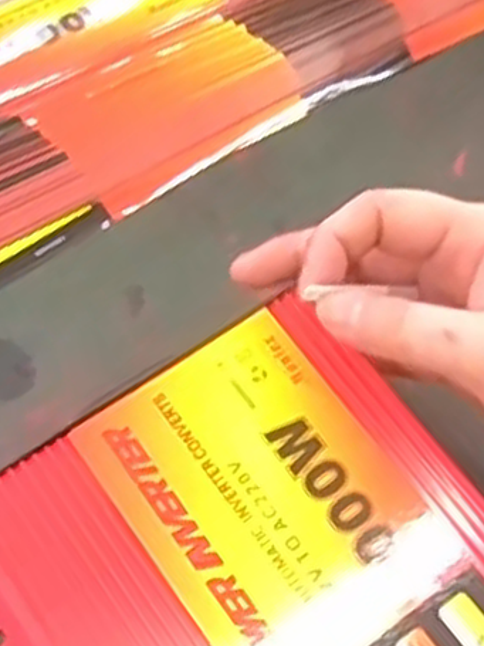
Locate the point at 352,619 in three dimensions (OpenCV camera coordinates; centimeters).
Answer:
(3.3, 9.0, 29.6)

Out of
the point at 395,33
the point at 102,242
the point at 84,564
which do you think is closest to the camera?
the point at 84,564

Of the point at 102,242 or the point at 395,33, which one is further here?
the point at 395,33

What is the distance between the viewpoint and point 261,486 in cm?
31.2

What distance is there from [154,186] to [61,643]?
0.687ft

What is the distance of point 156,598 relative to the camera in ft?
0.969

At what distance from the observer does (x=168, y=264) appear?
0.415 m

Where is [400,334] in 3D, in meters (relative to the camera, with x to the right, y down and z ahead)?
(0.049, 0.003, 0.302)

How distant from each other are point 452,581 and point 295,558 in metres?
0.048

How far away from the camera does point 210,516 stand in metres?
0.308

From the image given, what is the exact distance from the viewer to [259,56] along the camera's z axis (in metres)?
0.435

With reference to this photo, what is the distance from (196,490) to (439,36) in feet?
0.886

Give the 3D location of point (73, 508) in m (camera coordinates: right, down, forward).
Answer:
(-0.053, 0.059, 0.305)

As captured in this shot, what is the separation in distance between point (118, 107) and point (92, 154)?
0.90 inches

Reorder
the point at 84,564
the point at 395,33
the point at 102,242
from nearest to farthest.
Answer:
the point at 84,564 < the point at 102,242 < the point at 395,33

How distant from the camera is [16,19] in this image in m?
0.431

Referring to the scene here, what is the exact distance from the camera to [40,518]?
0.992ft

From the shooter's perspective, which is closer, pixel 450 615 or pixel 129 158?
pixel 450 615

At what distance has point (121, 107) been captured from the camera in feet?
1.364

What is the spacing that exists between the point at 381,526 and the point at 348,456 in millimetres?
24

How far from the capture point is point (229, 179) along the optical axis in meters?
0.431

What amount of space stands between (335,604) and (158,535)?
0.191 feet
